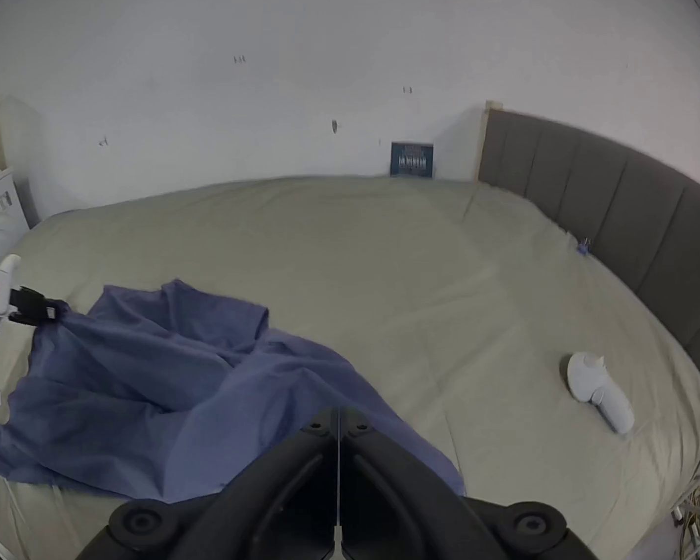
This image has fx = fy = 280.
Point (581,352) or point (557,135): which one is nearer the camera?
point (581,352)
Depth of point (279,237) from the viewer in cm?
55.4
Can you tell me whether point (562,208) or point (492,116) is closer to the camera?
point (562,208)
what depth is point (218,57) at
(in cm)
71.7
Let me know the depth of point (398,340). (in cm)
34.4
